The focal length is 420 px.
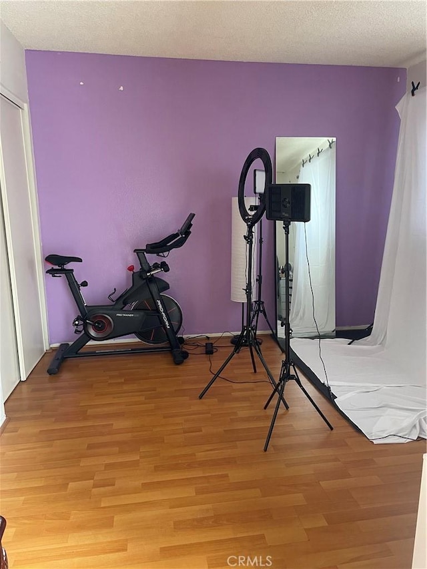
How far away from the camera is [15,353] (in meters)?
3.12

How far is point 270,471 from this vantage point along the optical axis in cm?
212

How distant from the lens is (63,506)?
190 centimetres

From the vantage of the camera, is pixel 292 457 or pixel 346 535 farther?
pixel 292 457

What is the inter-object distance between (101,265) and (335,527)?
110 inches

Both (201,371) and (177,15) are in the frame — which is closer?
(177,15)

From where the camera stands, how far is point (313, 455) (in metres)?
2.26

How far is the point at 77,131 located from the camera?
3551 millimetres

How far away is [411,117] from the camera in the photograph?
3348 mm

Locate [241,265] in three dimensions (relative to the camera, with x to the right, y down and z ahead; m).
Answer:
(0.25, -0.17, 3.73)

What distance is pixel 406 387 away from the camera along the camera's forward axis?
9.71 feet

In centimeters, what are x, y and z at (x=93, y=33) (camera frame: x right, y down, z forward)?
(-87, -183, 302)

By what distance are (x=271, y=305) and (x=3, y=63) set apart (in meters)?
2.96

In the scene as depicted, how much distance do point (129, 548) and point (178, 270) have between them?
2534 millimetres

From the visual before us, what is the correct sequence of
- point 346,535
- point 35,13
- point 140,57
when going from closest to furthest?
1. point 346,535
2. point 35,13
3. point 140,57

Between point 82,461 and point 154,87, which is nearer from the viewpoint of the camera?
point 82,461

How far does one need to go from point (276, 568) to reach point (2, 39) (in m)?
3.48

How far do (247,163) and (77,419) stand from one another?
80.3 inches

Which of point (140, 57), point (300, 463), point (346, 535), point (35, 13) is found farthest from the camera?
point (140, 57)

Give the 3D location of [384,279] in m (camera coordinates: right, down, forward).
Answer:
(1.50, -0.04, 3.66)

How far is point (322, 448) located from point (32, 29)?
3.39 meters

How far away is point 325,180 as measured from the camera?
12.9ft

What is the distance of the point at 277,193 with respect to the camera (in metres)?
2.46
